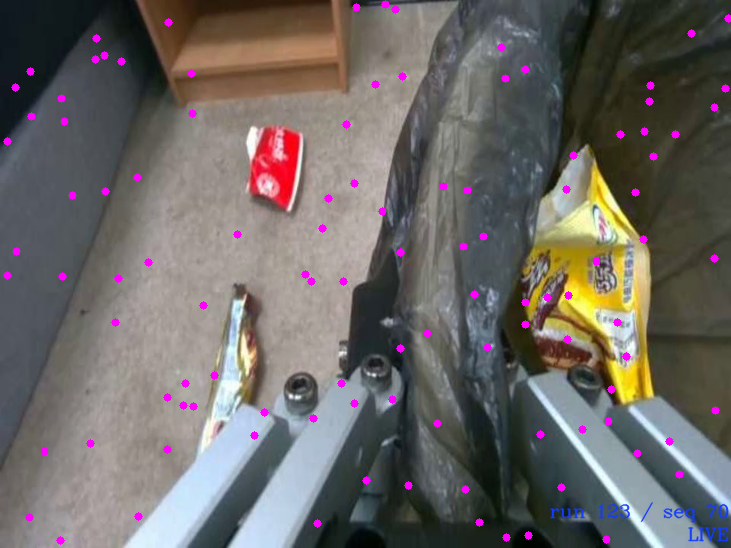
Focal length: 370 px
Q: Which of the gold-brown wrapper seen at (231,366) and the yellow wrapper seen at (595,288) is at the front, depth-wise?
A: the yellow wrapper
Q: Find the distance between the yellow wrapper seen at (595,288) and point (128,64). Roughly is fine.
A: 99 cm
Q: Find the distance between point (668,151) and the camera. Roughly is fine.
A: 22 cm
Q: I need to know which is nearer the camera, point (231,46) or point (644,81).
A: point (644,81)
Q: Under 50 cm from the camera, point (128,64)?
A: no
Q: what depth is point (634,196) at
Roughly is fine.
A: 23 cm
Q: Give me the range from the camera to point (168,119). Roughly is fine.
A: 88 cm
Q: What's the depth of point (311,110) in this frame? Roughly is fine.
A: 85 cm
